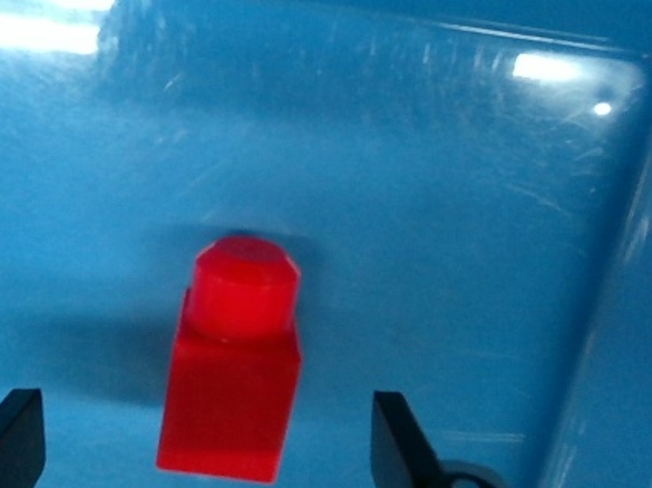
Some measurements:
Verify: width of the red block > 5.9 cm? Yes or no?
no
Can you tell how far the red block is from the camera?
14.7 cm
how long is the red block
6.3 cm
